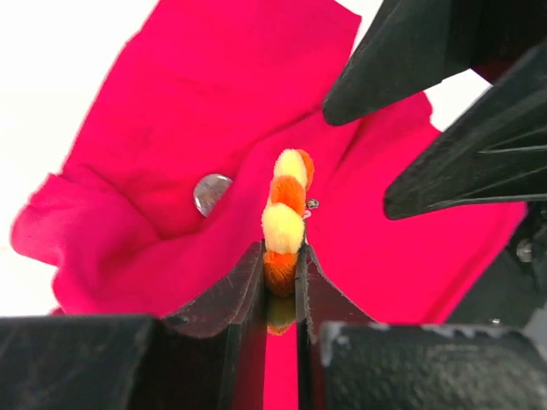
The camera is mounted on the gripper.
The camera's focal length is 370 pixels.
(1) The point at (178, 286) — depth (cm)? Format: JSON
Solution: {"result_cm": 24.1}
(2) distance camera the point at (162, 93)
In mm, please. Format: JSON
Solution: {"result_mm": 348}
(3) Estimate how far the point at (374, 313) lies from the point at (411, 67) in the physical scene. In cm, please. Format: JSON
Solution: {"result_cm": 31.2}
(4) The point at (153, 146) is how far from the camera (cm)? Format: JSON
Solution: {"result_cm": 34.5}
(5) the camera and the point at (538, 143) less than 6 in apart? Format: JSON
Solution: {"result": true}
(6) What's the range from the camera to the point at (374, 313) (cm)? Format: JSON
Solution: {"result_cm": 40.9}
